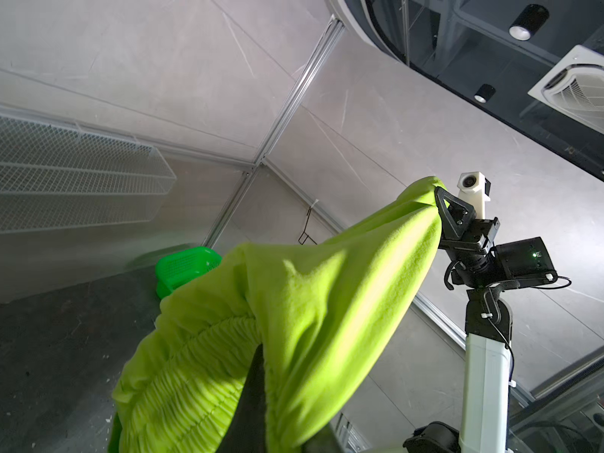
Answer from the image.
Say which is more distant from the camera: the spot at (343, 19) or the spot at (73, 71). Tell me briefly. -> That would be the spot at (343, 19).
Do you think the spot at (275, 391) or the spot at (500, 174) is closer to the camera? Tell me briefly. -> Closer: the spot at (275, 391)
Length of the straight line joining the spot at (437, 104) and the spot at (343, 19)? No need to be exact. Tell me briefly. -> Best guess: 37 cm.
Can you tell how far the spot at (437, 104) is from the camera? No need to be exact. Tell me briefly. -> Maybe 72 cm.
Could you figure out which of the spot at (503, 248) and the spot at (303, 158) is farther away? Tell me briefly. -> The spot at (303, 158) is further.
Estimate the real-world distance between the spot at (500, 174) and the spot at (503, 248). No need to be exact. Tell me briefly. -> Estimated: 31 cm.
